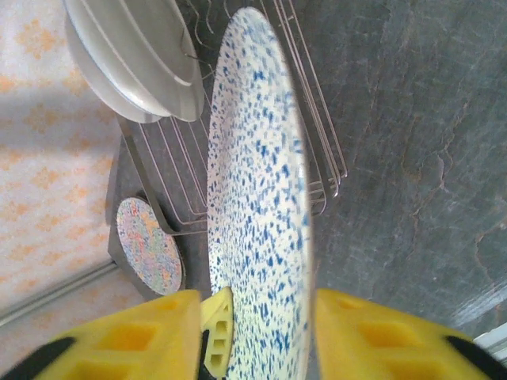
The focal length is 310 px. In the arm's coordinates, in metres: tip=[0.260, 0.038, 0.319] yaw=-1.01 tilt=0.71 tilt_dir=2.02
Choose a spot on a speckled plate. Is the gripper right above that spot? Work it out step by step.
Speckled plate: pixel (259, 223)
Where the gripper would land: (452, 137)
Error right in the image ≈ -0.049 m
Error up in the image ≈ -0.014 m
Image right, in the arm's axes = (cos(yaw), sin(yaw)) = (cos(-1.01), sin(-1.01)) = (0.532, -0.847)
Image up, in the arm's axes = (-sin(yaw), cos(yaw)) = (0.847, 0.532)
Move = error right × image right + error up × image up = -0.049 × (0.532, -0.847) + (-0.014) × (0.847, 0.532) = (-0.038, 0.034) m
Goal = tip + move = (0.260, 0.038) + (-0.038, 0.034) = (0.222, 0.072) m
Length of the move = √((-0.038)² + 0.034²) = 0.051 m
Lined up (within 0.02 m)? 0.051 ≥ 0.02, so no
